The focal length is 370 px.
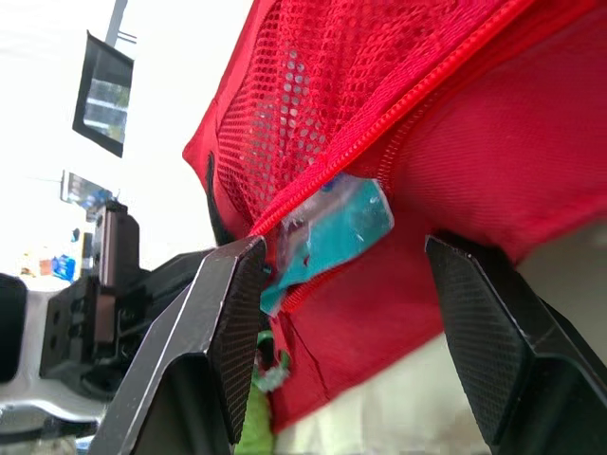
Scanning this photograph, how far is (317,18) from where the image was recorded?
0.348 ft

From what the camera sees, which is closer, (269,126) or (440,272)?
(440,272)

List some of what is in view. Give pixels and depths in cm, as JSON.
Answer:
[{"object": "teal packet", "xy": [336, 232], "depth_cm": 10.7}]

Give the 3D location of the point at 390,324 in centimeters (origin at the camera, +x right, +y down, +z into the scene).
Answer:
(2.5, 2.9, 11.2)

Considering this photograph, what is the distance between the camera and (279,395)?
160 mm

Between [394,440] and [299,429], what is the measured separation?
5.5cm

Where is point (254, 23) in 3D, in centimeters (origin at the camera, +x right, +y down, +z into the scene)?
(-1.9, -7.5, 13.3)

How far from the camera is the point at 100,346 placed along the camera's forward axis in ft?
0.470

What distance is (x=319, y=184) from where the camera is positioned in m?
0.096

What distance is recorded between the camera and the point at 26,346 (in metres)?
0.147

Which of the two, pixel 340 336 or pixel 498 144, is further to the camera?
pixel 340 336

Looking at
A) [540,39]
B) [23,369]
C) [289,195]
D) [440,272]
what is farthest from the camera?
[23,369]

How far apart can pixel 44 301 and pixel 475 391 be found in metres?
0.168

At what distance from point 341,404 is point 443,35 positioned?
11.9 cm

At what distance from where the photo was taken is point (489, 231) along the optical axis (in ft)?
0.247

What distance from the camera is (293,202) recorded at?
0.345ft

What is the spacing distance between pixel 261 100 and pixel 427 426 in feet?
0.368

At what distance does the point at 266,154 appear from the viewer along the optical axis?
0.127 meters
